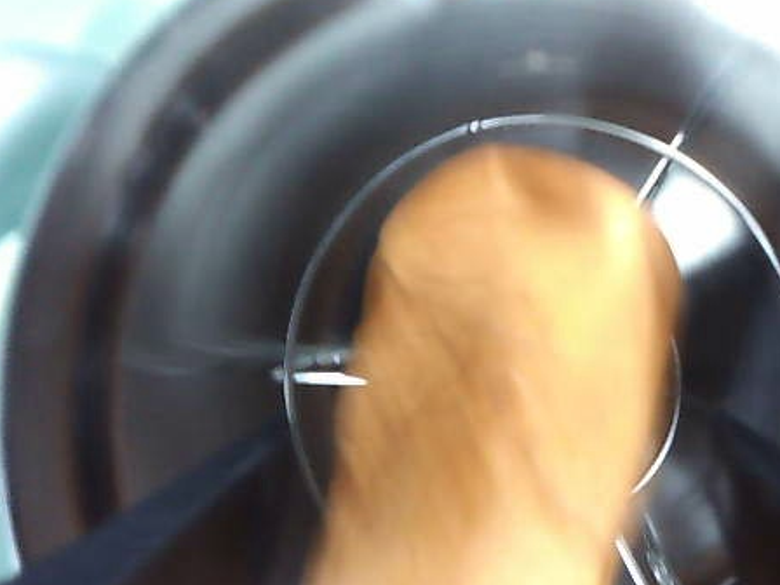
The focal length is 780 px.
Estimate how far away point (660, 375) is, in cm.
11.5
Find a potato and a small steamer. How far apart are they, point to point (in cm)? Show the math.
Potato: pixel (502, 411), depth: about 11.1 cm
Small steamer: pixel (84, 363), depth: about 12.2 cm
Difference across the image: about 6.5 cm
Depth difference = 12.2 - 11.1 = 1.1 cm
Total distance = sqrt(difference across the image^2 + depth difference^2) = sqrt(6.5^2 + 1.1^2) = 6.6 cm
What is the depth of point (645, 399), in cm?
11.2
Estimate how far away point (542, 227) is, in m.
0.12
